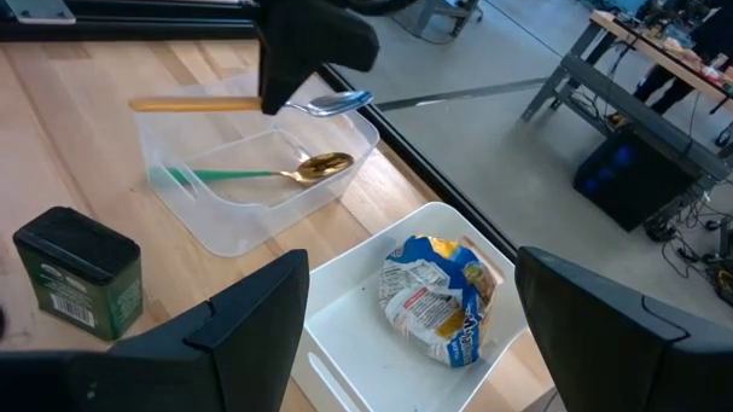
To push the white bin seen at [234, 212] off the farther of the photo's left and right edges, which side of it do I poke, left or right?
Left
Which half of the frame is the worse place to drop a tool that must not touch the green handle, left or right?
Left
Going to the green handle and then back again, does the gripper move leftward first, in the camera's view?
Yes
